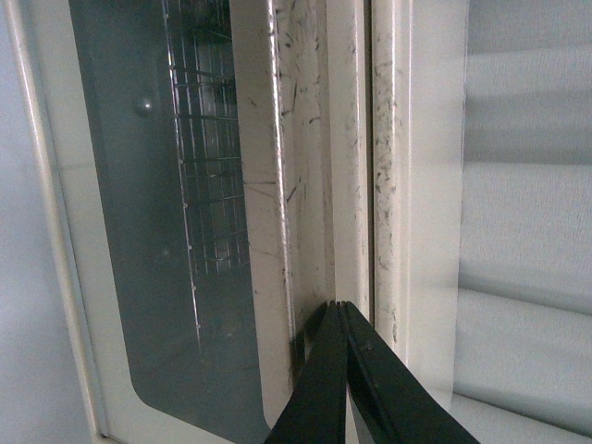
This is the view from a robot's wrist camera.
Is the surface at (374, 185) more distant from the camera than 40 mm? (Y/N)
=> Y
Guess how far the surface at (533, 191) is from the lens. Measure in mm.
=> 253 mm
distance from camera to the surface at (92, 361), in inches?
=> 7.9 in
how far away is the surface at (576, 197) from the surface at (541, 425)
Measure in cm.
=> 18.1 cm
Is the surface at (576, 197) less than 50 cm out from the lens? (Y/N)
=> Y
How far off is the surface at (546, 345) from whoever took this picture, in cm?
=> 26.8 cm
